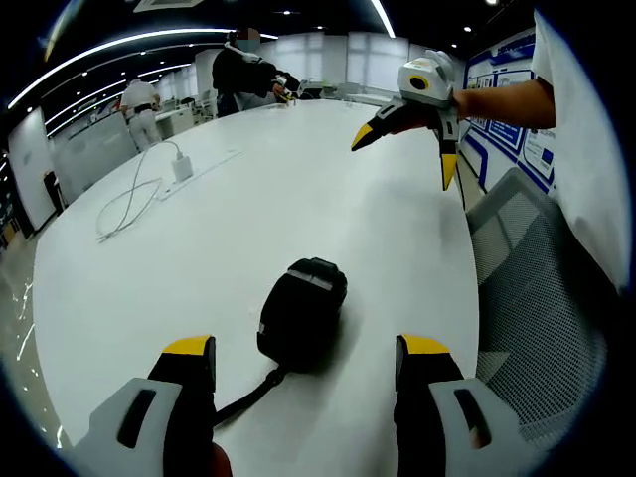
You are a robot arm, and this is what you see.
In this photo, of the spot at (457, 259) and the spot at (446, 184), the one closer to the camera is the spot at (446, 184).
Going straight from the spot at (420, 139) to the spot at (467, 358) covers 89.0 cm.
From the lens, the spot at (189, 82) is about 378.9 cm away.
The z-distance from the camera to the spot at (140, 224) is 30.5 cm.
The spot at (268, 186) is at a depth of 39.0 cm.
The spot at (457, 259) lies at a distance from the spot at (140, 224) of about 55.7 cm.
